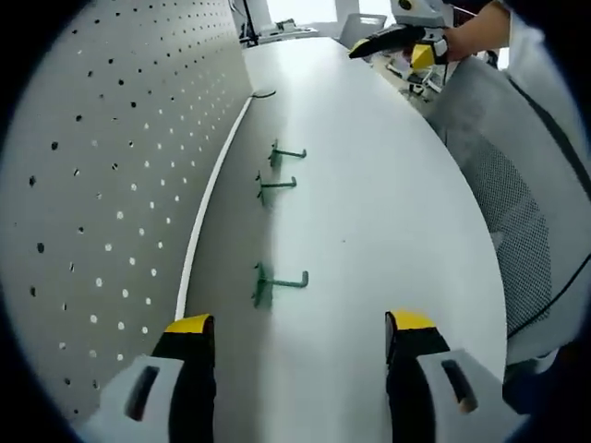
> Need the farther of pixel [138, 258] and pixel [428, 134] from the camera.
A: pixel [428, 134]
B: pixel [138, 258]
A
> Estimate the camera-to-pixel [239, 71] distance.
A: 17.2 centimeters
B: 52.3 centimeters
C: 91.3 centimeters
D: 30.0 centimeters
D
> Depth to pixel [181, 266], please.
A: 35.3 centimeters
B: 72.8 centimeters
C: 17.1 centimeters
C
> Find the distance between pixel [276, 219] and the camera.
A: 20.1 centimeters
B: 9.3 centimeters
A
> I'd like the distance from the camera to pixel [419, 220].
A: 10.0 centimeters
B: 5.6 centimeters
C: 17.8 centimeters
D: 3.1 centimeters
C
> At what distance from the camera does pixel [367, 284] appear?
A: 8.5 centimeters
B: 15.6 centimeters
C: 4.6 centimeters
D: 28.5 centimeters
B
